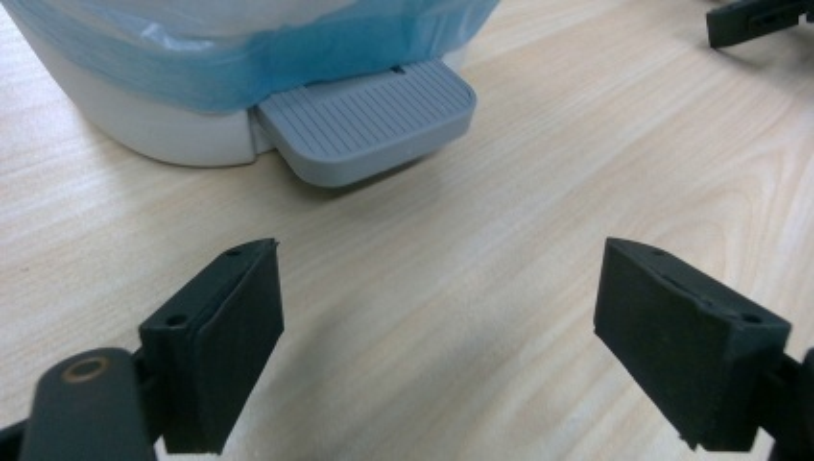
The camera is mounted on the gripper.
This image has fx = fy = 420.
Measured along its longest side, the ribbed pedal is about 2.6 inches.
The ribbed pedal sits 5.2 inches from the camera.
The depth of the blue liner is 4.2 inches.
